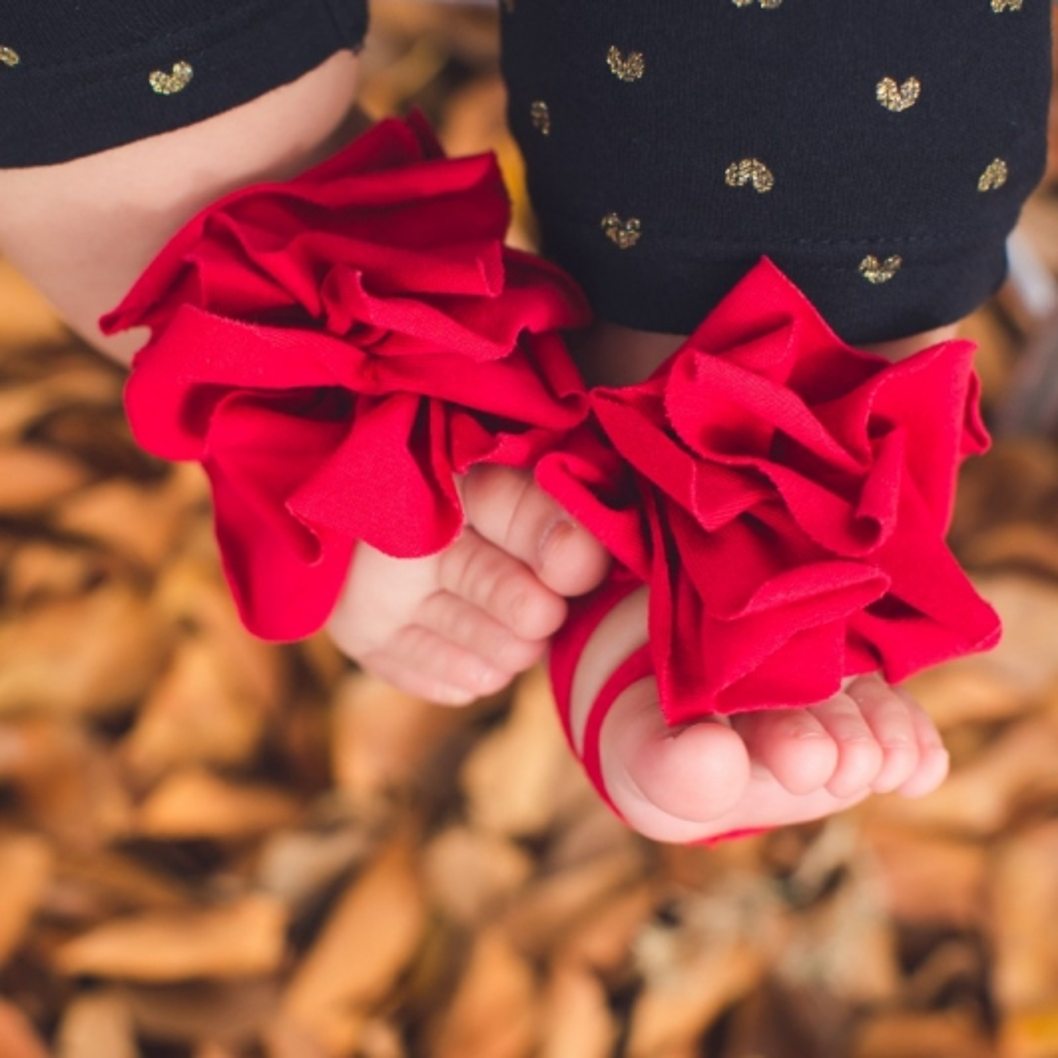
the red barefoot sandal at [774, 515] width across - 6.0cm.
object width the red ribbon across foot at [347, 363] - 7.1cm.
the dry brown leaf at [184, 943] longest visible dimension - 4.7cm.
